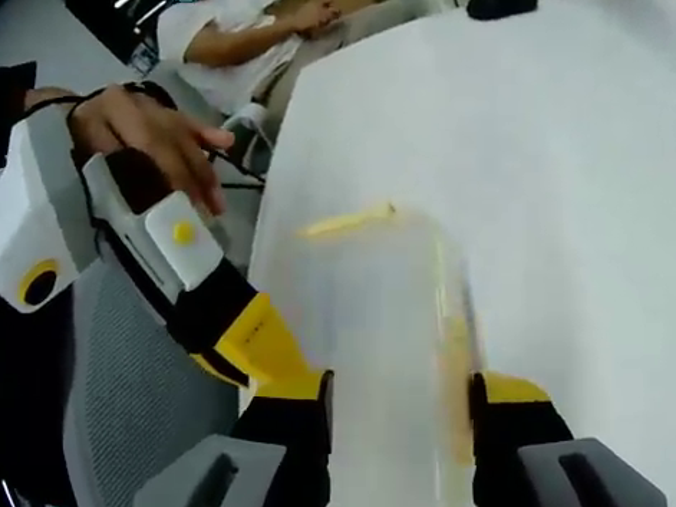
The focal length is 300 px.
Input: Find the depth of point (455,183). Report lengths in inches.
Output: 8.3
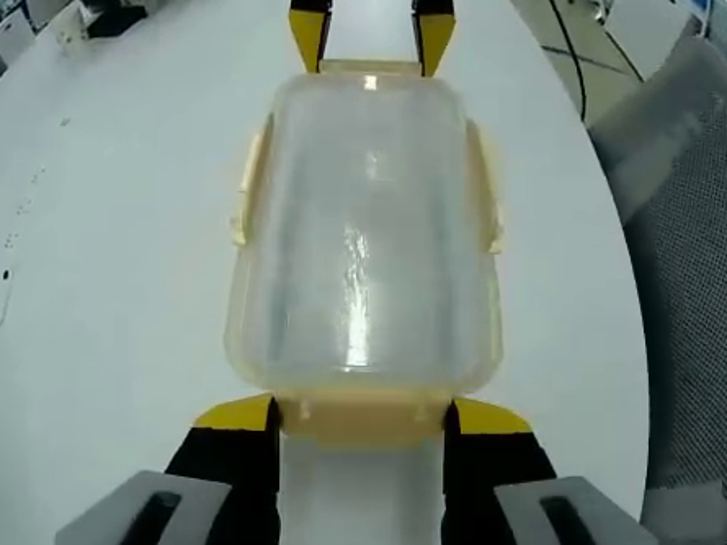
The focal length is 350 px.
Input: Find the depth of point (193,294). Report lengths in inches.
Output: 8.2
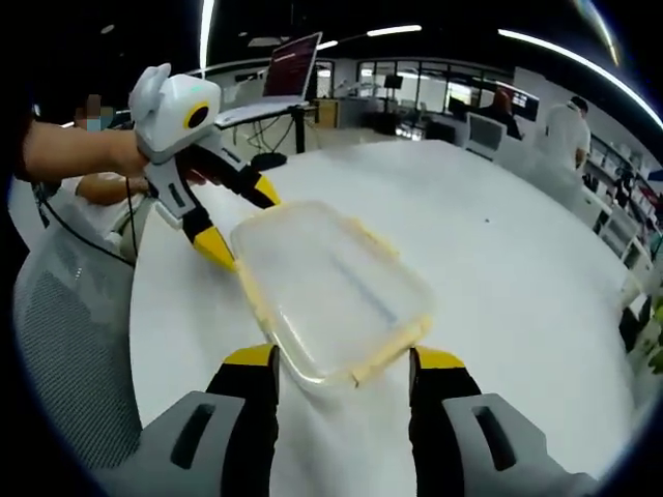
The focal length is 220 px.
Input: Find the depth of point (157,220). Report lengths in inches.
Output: 13.2
